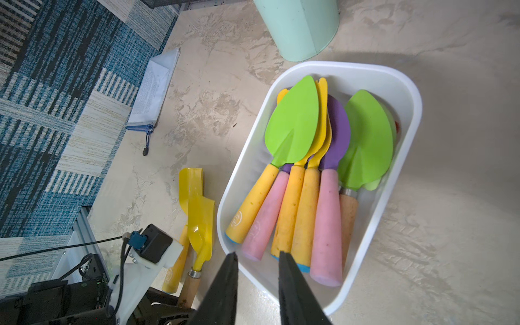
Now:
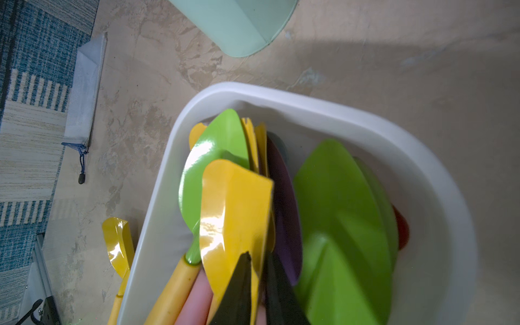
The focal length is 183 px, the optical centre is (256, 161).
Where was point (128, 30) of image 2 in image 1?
[202, 46]
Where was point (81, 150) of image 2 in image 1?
[148, 130]
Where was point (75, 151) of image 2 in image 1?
[138, 133]
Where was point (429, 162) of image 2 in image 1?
[405, 79]
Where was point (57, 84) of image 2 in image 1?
[128, 83]
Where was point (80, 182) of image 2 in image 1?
[144, 154]
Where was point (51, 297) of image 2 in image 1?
[96, 255]
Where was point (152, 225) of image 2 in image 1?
[251, 142]
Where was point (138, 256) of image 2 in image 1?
[241, 160]
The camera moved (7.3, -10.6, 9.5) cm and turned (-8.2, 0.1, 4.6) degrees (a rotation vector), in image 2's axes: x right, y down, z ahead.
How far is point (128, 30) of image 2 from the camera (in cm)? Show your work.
Match in image 1: (202, 46)
Lens distortion: small, but non-square pixels can throw off triangulation
Depth ≈ 34.5 cm
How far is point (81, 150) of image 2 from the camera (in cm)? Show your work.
Match in image 1: (148, 130)
Lens distortion: small
Corrected for the turn = (148, 130) rotated by (8.2, -0.1, -4.6) degrees = (141, 111)
Disparity in x = 141 − 81 = 60 px
Pixels from centre = 141 − 256 = -115 px
Depth = (focal length × move right − pixels from centre × move ahead) ÷ disparity = (183 × 7.3 − (-115) × 9.5) ÷ 60 = (1335.9 − (-1092.5)) ÷ 60 = 2428.4 ÷ 60 = 40.5 cm
